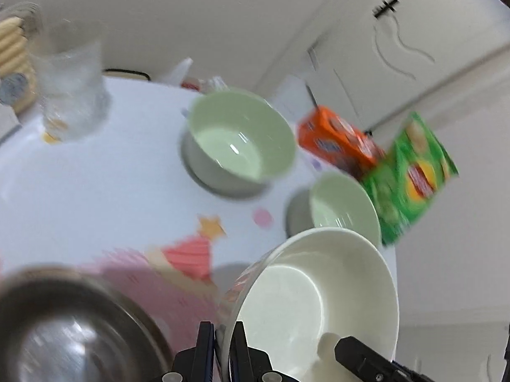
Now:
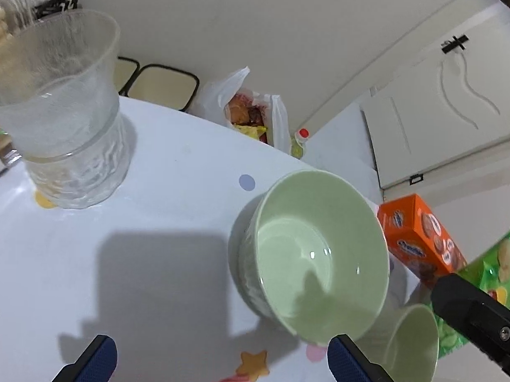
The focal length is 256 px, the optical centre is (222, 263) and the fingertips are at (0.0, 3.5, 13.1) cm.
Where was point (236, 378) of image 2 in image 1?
[198, 236]
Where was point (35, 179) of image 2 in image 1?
[49, 120]
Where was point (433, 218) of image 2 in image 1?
[344, 121]
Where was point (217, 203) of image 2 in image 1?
[167, 128]
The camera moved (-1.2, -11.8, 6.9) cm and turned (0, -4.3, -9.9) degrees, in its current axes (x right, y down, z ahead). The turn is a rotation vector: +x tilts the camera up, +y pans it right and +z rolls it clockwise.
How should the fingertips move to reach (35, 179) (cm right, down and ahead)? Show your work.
In image 1: (49, 120)
Lens distortion: too large to triangulate
Depth by eye ~ 12.8 cm
Right of the camera ~ -12.3 cm
Down from the camera ~ -5.5 cm
Offset = (right, down, depth) - fingertips = (-12.3, -5.5, 12.8) - (0.0, 3.5, 13.1) = (-12.3, -9.0, -0.3) cm
Between the fingers? no
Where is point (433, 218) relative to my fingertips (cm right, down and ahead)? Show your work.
In image 1: (344, 121)
Lens distortion: too large to triangulate
Depth by eye ~ 21.2 cm
Right of the camera ~ 23.7 cm
Down from the camera ~ -5.1 cm
Offset = (right, down, depth) - fingertips = (23.7, -5.1, 21.2) - (0.0, 3.5, 13.1) = (23.7, -8.6, 8.1) cm
Between the fingers? no
